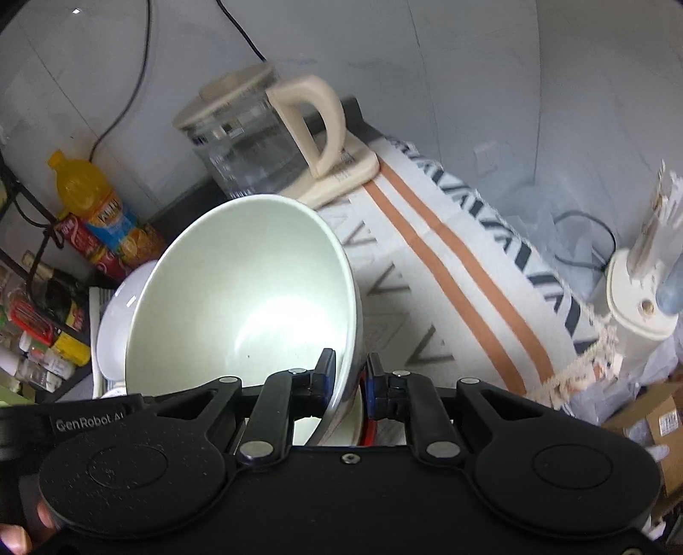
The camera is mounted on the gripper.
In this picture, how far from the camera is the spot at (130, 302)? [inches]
16.9 inches
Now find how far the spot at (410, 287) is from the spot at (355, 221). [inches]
4.8 inches
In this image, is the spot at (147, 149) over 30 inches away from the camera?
No
